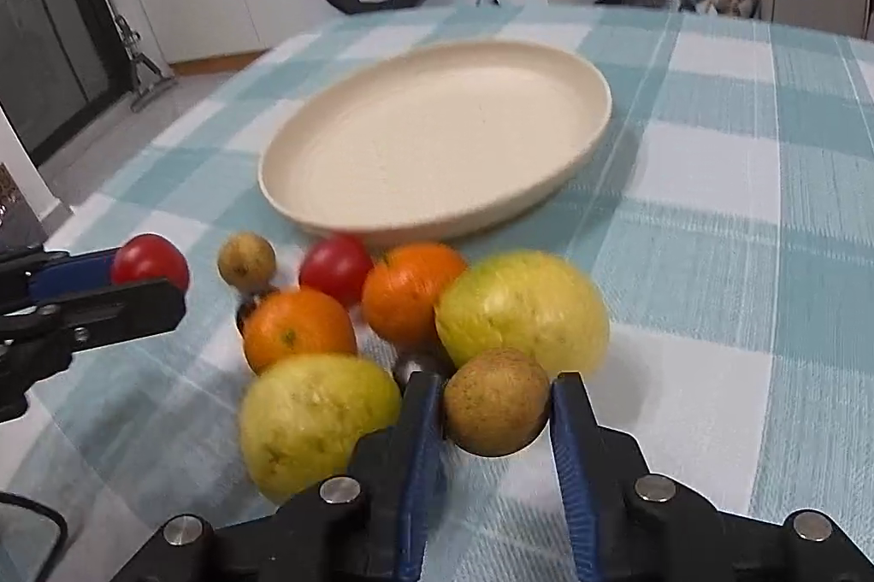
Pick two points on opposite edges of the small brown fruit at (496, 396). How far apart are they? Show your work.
Real span ≈ 2.4 cm
Edge pixels: (496, 349), (496, 455)
Apparent span = 455 − 349 = 106 px
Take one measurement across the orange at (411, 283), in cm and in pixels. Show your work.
Real span ≈ 3.8 cm
Edge pixels: (386, 340), (430, 242)
Apparent span = √((430 − 386)² + (340 − 242)²) = 107 px
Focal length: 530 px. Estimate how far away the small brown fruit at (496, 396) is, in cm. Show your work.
Distance from the camera = focal length × real span / apparent span = 530 × 2.4 / 106 = 12.0 cm
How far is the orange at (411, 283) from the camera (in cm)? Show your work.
Distance from the camera = focal length × real span / apparent span = 530 × 3.8 / 107 = 18.8 cm
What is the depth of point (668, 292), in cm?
19.6
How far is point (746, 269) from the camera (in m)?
0.197
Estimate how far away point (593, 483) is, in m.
0.077
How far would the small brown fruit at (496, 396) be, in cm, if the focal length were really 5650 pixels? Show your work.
Distance from the camera = focal length × real span / apparent span = 5650 × 2.4 / 106 = 127.9 cm
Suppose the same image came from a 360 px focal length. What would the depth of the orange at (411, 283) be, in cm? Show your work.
Distance from the camera = focal length × real span / apparent span = 360 × 3.8 / 107 = 12.8 cm
